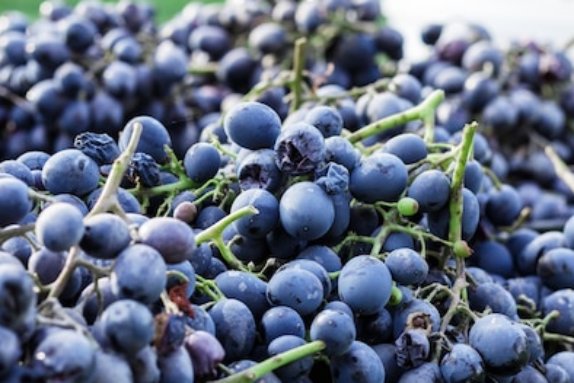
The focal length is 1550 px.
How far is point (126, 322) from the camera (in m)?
0.351
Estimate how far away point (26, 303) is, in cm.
34.6
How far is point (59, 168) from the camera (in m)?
0.407
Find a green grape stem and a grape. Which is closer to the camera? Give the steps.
Green grape stem: at (458, 227), depth ≈ 44.2 cm
Grape: at (8, 297), depth ≈ 34.4 cm
Compare the depths: 34.4 < 44.2
Closer to the camera: grape
